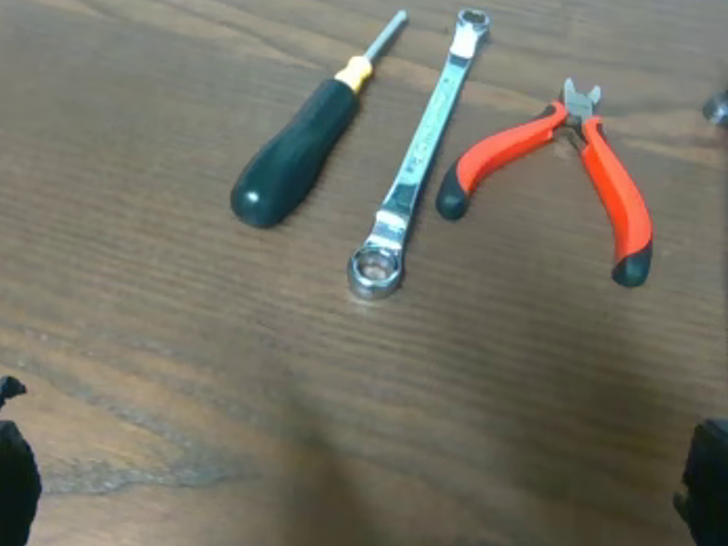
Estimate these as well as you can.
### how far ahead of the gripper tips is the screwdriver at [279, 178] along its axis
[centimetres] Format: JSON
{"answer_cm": 16.2}

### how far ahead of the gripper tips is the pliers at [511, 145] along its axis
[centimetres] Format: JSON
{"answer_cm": 19.4}

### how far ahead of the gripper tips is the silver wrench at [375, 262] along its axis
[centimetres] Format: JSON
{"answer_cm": 14.7}

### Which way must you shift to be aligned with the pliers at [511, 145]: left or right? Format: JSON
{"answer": "right"}

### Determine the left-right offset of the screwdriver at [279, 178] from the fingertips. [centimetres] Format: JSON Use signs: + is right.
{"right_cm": -2.8}

